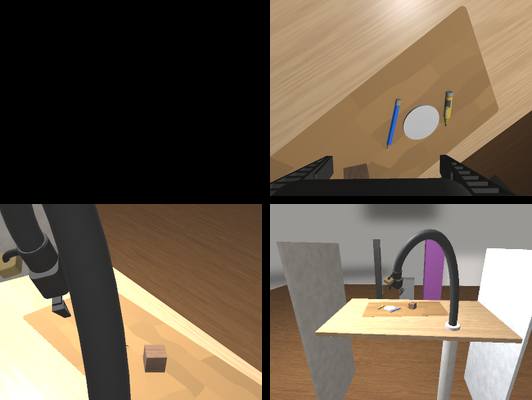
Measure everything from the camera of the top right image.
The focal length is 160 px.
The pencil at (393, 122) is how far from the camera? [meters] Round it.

0.32

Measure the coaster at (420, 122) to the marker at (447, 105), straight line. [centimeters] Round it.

7

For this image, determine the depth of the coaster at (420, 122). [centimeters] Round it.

35

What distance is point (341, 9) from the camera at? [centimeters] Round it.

22

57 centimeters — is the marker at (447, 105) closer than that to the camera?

Yes.

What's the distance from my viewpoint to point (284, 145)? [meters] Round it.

0.27

